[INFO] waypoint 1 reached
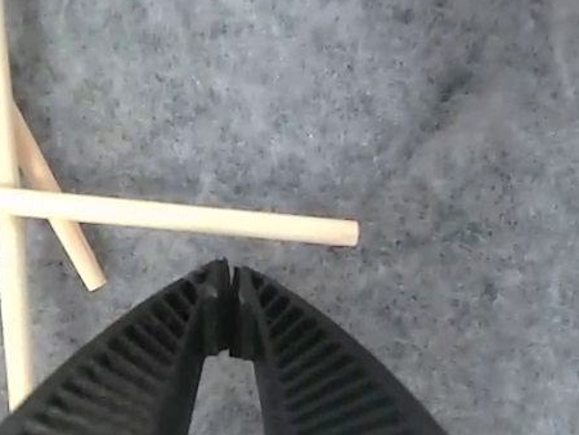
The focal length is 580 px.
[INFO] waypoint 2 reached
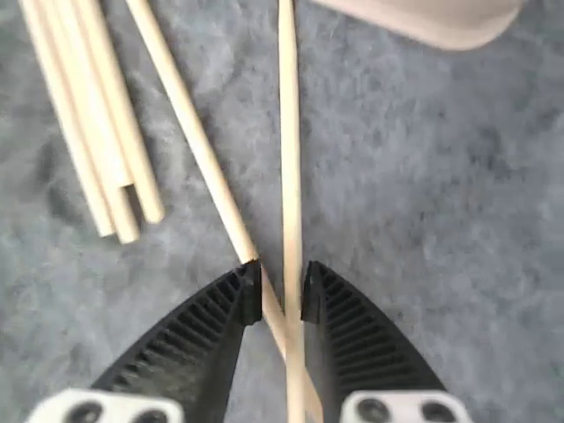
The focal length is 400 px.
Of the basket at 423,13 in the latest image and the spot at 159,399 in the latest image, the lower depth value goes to the spot at 159,399 in the latest image.
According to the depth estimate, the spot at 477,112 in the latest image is 13.5 cm from the camera.
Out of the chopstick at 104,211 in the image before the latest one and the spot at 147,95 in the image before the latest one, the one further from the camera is the spot at 147,95 in the image before the latest one.
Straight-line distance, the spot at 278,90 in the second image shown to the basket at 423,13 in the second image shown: 5.2 cm.
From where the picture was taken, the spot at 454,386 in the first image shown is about 16.0 cm away.
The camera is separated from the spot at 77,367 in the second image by 14.2 cm.
